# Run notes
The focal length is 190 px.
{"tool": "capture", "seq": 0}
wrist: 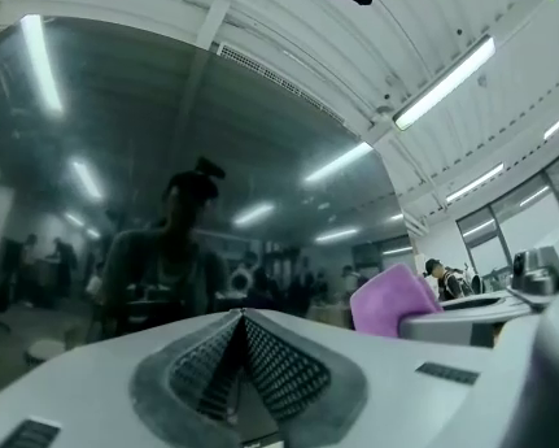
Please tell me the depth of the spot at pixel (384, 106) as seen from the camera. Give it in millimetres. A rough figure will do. 1378 mm
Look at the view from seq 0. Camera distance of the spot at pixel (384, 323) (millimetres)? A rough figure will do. 155 mm
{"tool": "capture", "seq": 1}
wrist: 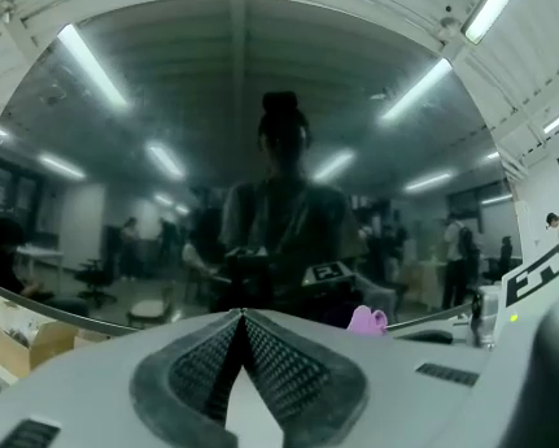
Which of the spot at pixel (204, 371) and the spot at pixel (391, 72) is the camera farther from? the spot at pixel (391, 72)
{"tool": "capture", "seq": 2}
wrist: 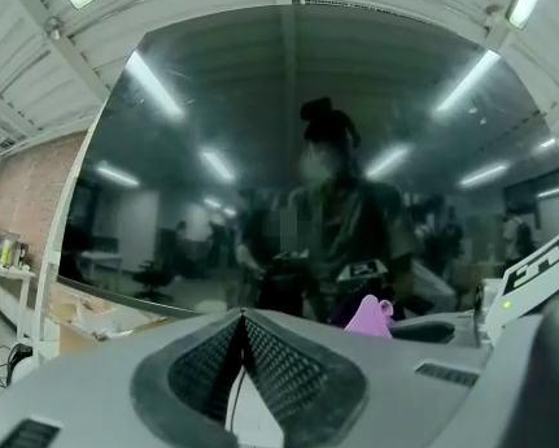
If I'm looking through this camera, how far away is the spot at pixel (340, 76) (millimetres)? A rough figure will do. 284 mm
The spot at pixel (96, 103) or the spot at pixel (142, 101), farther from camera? the spot at pixel (96, 103)
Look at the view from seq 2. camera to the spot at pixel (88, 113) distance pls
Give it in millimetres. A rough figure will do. 1351 mm
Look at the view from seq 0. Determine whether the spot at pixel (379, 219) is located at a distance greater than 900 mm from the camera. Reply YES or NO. NO
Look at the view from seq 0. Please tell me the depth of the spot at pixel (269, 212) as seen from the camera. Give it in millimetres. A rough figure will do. 303 mm
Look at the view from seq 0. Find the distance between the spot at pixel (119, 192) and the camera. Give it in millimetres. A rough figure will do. 175 mm
